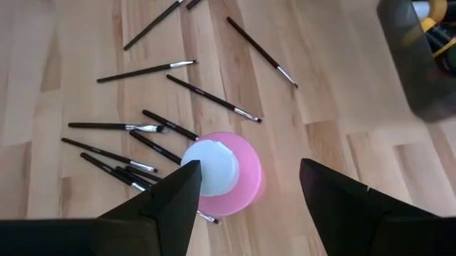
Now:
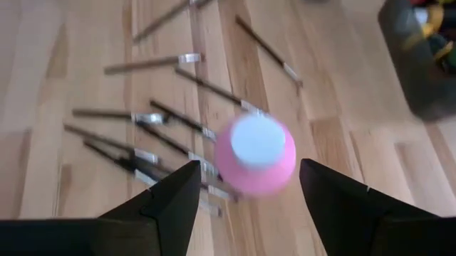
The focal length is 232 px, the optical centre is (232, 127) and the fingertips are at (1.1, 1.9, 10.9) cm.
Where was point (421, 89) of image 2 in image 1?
[420, 89]
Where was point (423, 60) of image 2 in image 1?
[423, 57]
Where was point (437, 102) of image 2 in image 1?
[439, 102]
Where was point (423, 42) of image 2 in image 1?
[423, 38]
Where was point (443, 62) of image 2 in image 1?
[443, 61]
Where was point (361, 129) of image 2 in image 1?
[359, 131]
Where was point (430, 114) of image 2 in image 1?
[432, 115]
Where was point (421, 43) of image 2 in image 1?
[421, 40]
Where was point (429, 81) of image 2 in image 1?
[428, 81]
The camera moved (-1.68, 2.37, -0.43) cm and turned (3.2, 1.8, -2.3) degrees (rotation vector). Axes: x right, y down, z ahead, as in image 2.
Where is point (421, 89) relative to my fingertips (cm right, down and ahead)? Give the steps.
Match in image 1: (420, 89)
Lens distortion: small
Corrected for the turn = (420, 89) rotated by (-3.2, -1.8, 2.3) degrees = (408, 110)
Shift in y = 110 - 89 = 21 px
Pixels from centre = 110 - 127 = -17 px
Depth = (focal length * move down - pixels from centre * move ahead) / shift = (232 * 2.37 - (-17) * (-0.43)) / 21 = (549.84 - 7.31) / 21 = 542.53 / 21 = 25.8 cm
Right of the camera ≈ 21.3 cm
Down from the camera ≈ -4.3 cm
Offset = (right, down, depth) - fingertips = (21.3, -4.3, 25.8) - (1.1, 1.9, 10.9) = (20.2, -6.2, 14.9) cm
Would closing now pinch that exact spot? no
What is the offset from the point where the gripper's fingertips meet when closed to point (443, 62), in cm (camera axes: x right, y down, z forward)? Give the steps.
Match in image 1: (443, 61)
Lens distortion: small
Corrected for the turn = (443, 61) rotated by (-3.2, -1.8, 2.3) degrees = (430, 84)
Shift in y = 84 - 62 = 22 px
Pixels from centre = 84 - 127 = -43 px
Depth = (focal length * move down - pixels from centre * move ahead) / shift = (232 * 2.37 - (-43) * (-0.43)) / 22 = (549.84 - 18.49) / 22 = 531.35 / 22 = 24.2 cm
Right of the camera ≈ 22.3 cm
Down from the camera ≈ -6.9 cm
Offset = (right, down, depth) - fingertips = (22.3, -6.9, 24.2) - (1.1, 1.9, 10.9) = (21.2, -8.8, 13.3) cm
Would closing now pinch that exact spot? no
